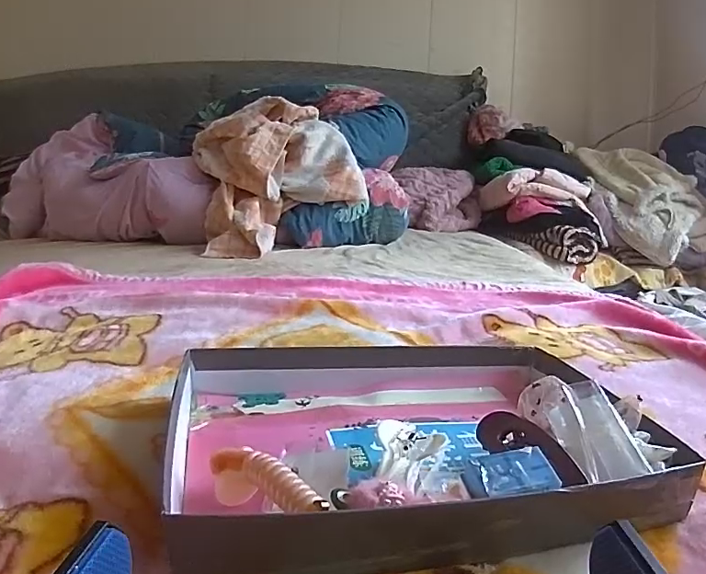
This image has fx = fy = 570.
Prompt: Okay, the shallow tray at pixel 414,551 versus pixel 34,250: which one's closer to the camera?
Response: The shallow tray at pixel 414,551, by the look of it.

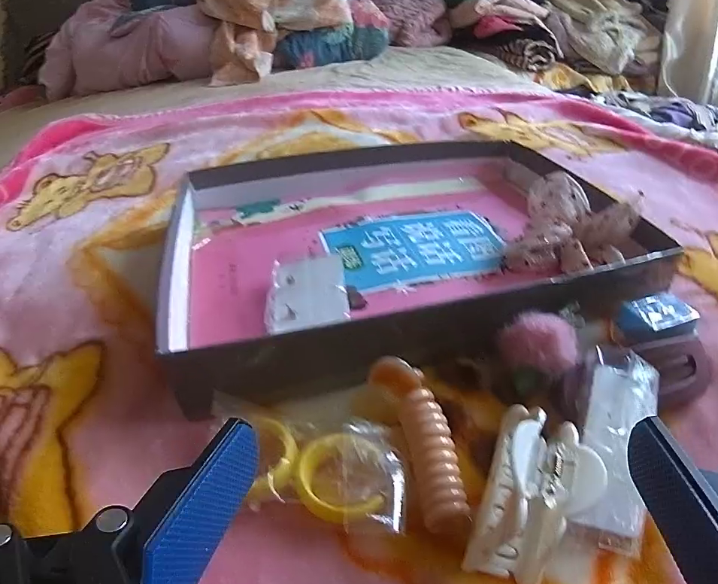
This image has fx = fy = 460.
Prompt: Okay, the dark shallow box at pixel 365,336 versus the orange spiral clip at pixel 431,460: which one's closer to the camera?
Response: The orange spiral clip, by the look of it.

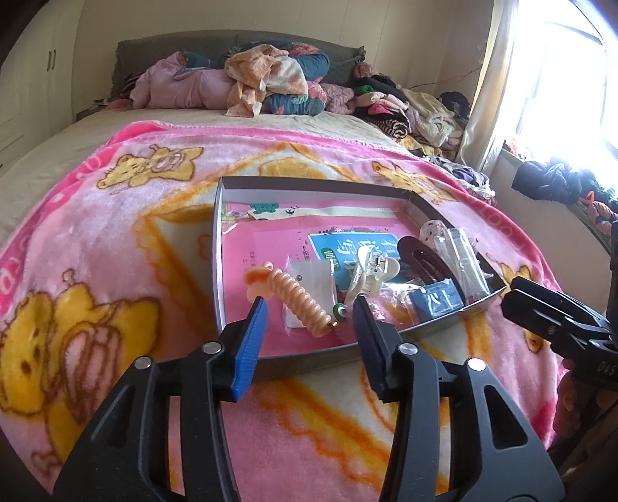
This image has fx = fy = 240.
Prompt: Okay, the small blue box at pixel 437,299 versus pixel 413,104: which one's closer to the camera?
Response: The small blue box at pixel 437,299, by the look of it.

